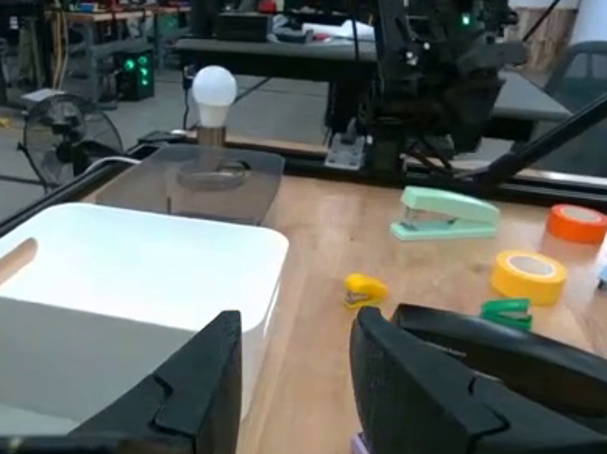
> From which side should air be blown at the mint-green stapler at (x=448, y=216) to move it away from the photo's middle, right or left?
Left
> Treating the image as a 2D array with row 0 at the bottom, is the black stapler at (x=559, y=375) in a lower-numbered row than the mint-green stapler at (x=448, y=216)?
Yes
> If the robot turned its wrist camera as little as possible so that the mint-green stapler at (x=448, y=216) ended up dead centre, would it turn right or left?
Right
